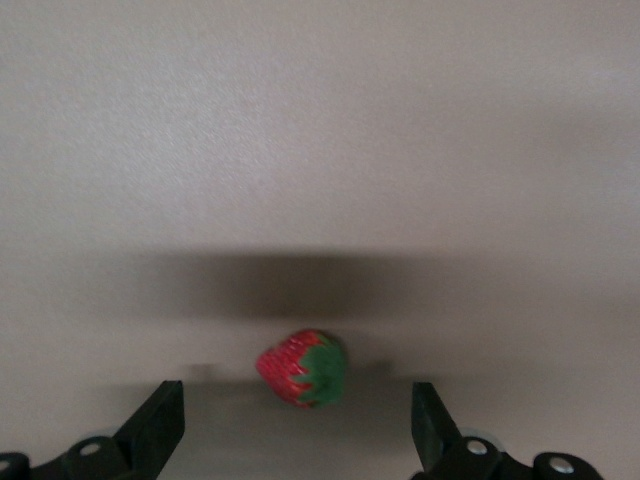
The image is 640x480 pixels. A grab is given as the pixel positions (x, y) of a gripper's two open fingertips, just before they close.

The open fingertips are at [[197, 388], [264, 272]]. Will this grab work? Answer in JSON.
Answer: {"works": false, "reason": "misses"}

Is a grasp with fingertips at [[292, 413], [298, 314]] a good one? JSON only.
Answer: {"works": true}

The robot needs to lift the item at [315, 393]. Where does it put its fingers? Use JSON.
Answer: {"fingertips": [[293, 443], [311, 281]]}

